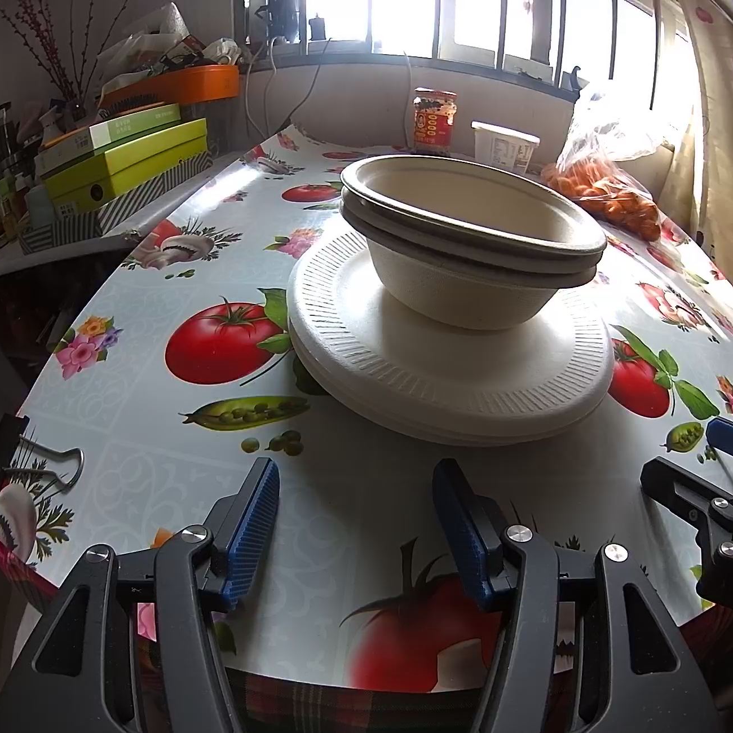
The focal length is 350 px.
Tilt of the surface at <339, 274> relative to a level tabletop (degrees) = 27
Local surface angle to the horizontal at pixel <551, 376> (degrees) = 25
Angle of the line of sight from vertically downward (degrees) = 44
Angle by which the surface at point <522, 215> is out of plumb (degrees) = 31
